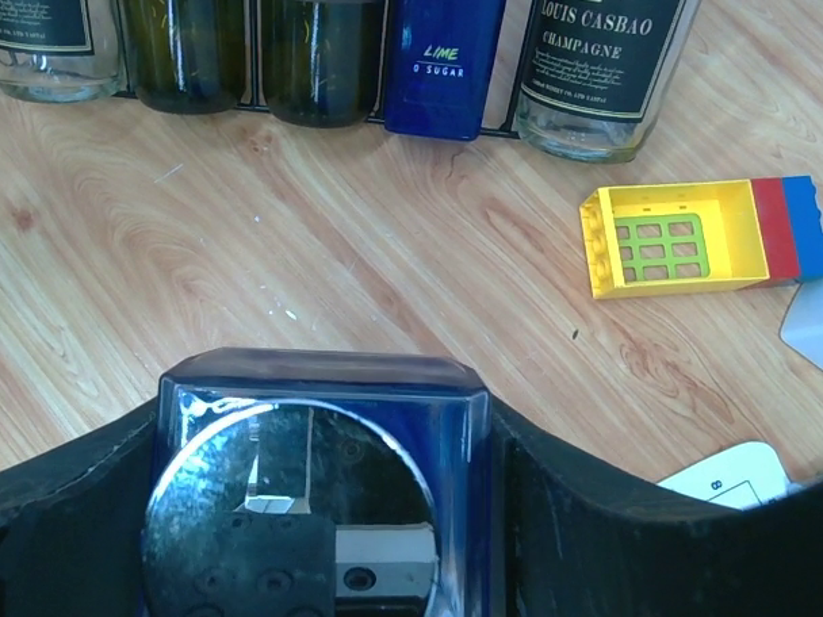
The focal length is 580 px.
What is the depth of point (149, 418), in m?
0.112
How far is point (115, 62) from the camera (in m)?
0.364
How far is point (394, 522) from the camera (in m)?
0.096
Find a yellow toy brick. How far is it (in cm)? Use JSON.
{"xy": [672, 236], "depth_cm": 38.3}
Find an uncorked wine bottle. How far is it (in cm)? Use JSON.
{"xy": [608, 43], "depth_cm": 30.0}
